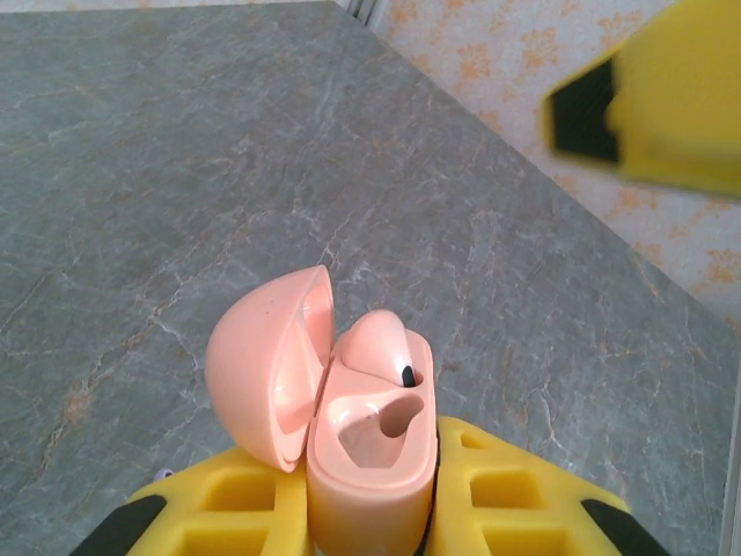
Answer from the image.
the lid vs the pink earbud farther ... The pink earbud
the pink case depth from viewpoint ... 0.07 m
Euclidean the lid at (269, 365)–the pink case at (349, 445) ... 0.02 m
